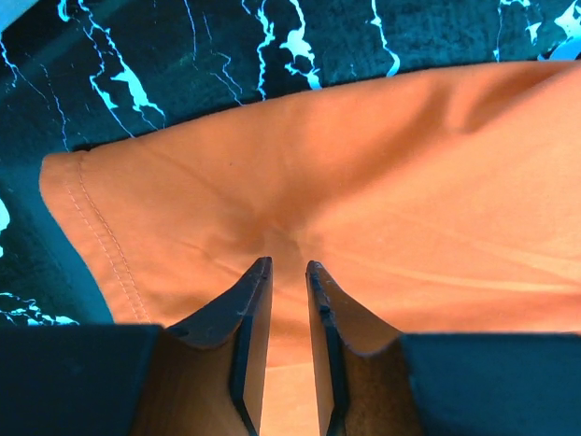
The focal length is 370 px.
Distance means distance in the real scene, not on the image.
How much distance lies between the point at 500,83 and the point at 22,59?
17.9cm

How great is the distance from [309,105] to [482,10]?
0.07 m

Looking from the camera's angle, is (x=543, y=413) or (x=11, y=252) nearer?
(x=543, y=413)

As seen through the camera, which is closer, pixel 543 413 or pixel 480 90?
pixel 543 413

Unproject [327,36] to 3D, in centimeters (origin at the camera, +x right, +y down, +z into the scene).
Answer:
(1.3, -6.5, 13.1)

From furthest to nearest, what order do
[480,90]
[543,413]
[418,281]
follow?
[418,281], [480,90], [543,413]

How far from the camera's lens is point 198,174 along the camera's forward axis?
148 millimetres

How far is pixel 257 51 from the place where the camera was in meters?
0.13

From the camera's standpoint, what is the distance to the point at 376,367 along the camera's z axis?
0.04 metres

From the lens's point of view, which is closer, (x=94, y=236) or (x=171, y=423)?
(x=171, y=423)

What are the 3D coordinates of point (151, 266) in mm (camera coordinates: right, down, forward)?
(-63, 22, 165)

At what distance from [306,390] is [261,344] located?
107 millimetres

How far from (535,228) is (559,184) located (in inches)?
0.76

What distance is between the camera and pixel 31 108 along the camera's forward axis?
14.8 centimetres

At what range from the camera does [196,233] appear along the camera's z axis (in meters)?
0.16

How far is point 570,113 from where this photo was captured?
0.13 metres

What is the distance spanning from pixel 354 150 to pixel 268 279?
0.06 meters

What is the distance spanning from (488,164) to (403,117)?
0.04 meters

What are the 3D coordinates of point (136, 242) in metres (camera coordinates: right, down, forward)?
(-0.067, 0.011, 0.159)

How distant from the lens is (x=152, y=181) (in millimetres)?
150

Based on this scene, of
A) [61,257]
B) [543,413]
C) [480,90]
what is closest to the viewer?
[543,413]

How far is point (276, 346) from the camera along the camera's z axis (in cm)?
18.4

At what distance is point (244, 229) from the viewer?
0.16 meters
